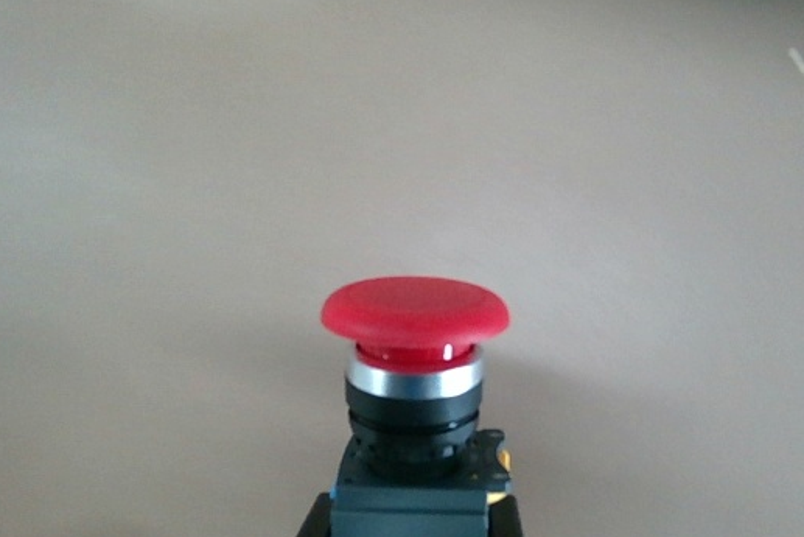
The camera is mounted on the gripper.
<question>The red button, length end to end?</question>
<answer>Approximately 3.8 centimeters.</answer>
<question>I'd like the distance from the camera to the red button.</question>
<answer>Depth: 12.0 centimeters.</answer>
